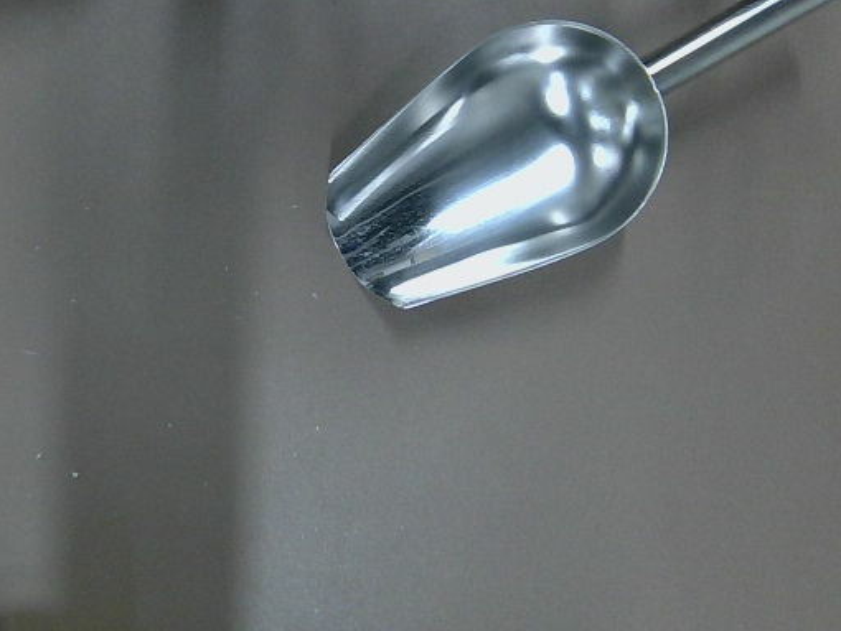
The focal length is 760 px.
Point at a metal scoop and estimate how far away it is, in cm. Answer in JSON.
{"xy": [507, 160], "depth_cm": 33.4}
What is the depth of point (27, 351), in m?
0.37
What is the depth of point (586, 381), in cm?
35.9
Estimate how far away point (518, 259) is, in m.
0.34
